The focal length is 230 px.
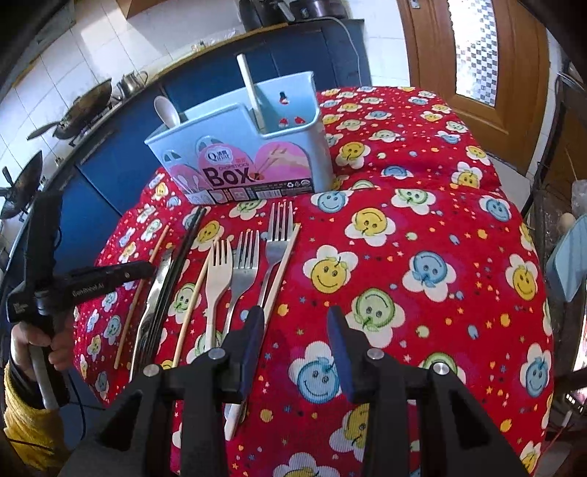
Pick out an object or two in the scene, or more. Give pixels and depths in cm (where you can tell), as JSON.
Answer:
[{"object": "wooden chopstick", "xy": [138, 290], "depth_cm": 21.6}, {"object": "white handle", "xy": [251, 92], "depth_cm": 17.8}, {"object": "wooden door", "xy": [473, 55]}, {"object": "white spoon", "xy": [167, 110], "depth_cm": 20.0}, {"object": "light blue utensil box", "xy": [242, 165], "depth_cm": 19.9}]

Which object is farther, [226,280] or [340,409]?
[226,280]

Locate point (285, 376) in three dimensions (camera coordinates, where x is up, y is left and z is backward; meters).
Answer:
(-0.077, 0.005, -0.128)

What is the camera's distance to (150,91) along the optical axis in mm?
470

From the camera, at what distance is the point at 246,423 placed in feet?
0.38

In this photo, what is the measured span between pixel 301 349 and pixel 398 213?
12.8 cm

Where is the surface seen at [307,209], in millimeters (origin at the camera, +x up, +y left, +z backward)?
(42, -12, -202)

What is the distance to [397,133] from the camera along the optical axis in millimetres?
232

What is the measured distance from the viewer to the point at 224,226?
0.22 m

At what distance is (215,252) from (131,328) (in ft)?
0.44

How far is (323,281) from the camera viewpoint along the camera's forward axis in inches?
6.22

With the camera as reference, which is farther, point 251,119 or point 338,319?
point 251,119

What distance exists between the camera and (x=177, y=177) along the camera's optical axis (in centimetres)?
22.9

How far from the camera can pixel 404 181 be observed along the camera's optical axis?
201 millimetres

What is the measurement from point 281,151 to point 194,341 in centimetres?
17.6

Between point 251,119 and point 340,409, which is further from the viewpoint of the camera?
point 251,119

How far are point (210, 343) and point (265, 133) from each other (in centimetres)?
19.9

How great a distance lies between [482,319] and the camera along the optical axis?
0.10 metres
